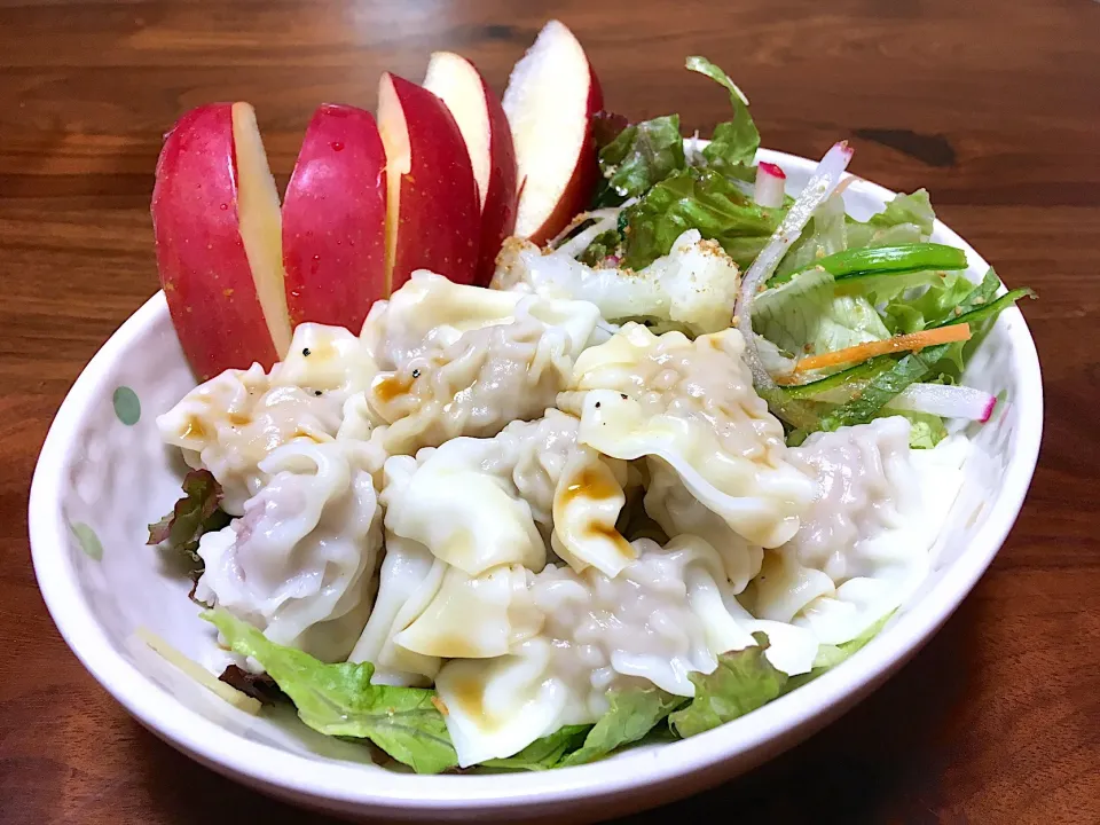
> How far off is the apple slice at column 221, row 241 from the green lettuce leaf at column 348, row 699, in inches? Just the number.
4.5
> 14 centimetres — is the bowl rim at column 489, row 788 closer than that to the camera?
nope
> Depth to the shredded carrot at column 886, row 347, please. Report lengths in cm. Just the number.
32.0
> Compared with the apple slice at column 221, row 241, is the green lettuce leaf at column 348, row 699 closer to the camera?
yep
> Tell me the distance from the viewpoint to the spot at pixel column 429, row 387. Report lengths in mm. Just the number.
296
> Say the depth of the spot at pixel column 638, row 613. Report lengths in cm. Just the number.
27.0
